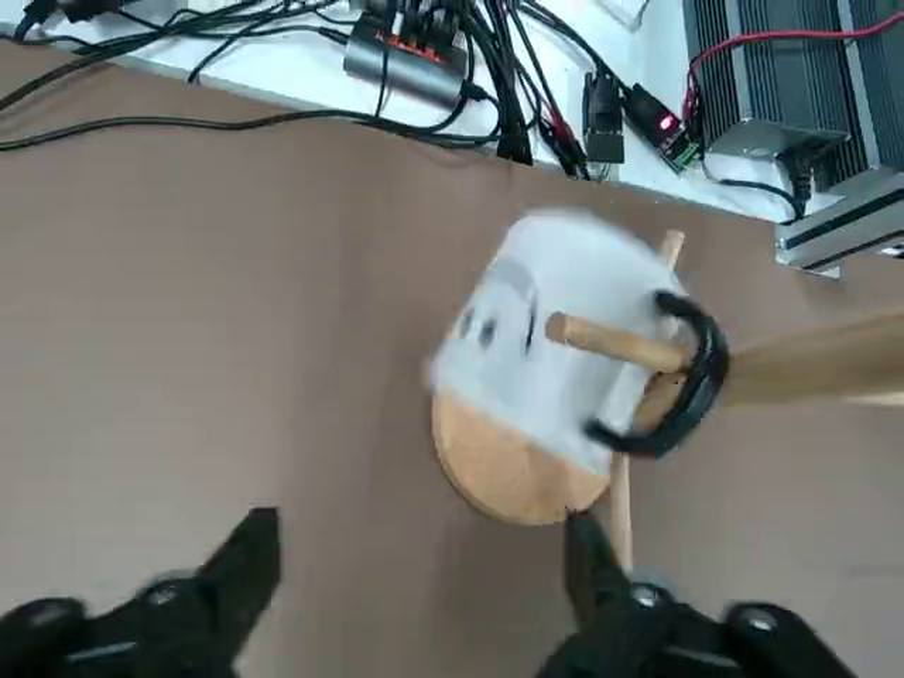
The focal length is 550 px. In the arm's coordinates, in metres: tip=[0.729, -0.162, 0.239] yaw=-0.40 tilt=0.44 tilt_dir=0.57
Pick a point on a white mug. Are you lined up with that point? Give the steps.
White mug: pixel (562, 260)
Going straight down, the gripper lands at: (360, 495)
Error right in the image ≈ 0.054 m
Error up in the image ≈ 0.092 m
Image right, in the arm's axes = (cos(yaw), sin(yaw)) = (cos(-0.40), sin(-0.40)) = (0.921, -0.389)
Image up, in the arm's axes = (-sin(yaw), cos(yaw)) = (0.389, 0.921)
Move = error right × image right + error up × image up = 0.054 × (0.921, -0.389) + 0.092 × (0.389, 0.921) = (0.086, 0.064) m
New position = tip + move = (0.729, -0.162) + (0.086, 0.064) = (0.815, -0.098) m
Length of the move = √(0.086² + 0.064²) = 0.107 m
Lined up (within 0.02 m)? 0.107 ≥ 0.02, so no
